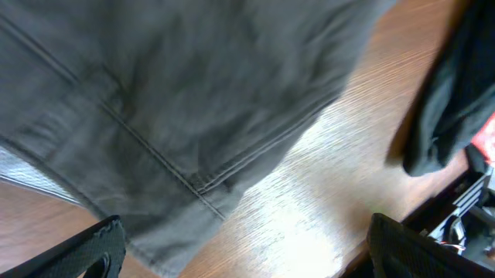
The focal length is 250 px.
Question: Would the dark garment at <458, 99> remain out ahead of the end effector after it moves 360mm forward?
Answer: No

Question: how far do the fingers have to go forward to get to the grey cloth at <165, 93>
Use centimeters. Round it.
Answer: 7

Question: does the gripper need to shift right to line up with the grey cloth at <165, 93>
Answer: No

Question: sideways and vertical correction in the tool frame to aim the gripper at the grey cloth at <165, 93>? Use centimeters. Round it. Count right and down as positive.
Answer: [-5, -3]

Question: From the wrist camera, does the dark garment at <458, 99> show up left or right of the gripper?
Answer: right

